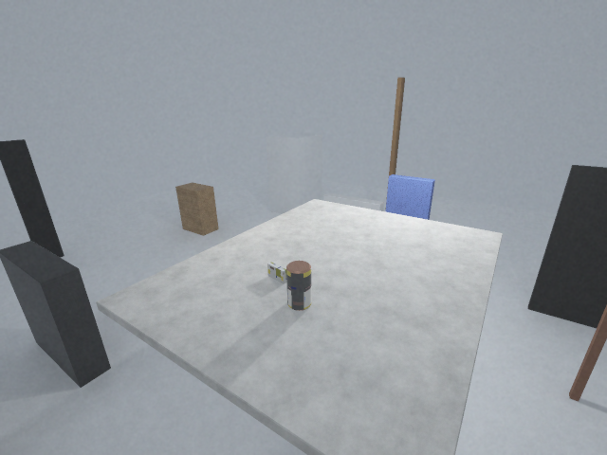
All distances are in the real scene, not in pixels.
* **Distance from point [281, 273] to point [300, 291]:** 15.5 cm
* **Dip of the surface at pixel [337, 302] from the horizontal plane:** 0°
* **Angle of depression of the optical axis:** 22°
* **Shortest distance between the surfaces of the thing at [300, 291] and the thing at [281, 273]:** 8.0 cm
